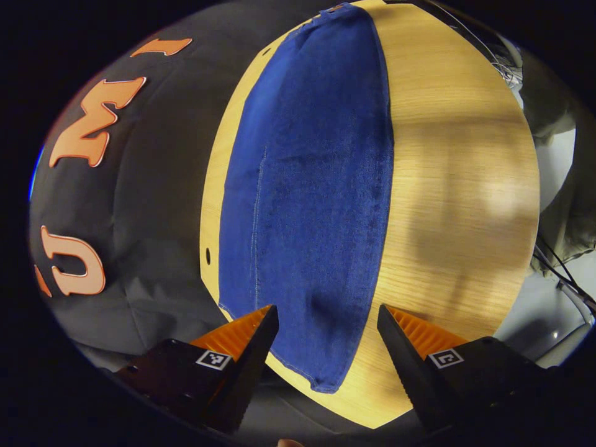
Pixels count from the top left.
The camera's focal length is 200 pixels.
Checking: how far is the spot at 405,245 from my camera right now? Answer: It's roughly 12.7cm from the lens.
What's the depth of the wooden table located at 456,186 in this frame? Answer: Depth: 9.7cm.
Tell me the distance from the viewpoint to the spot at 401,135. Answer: Approximately 12.7cm.
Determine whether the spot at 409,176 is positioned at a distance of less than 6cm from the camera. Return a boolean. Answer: false
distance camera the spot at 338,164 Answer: Maybe 17.4cm.
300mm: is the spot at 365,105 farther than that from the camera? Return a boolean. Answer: false
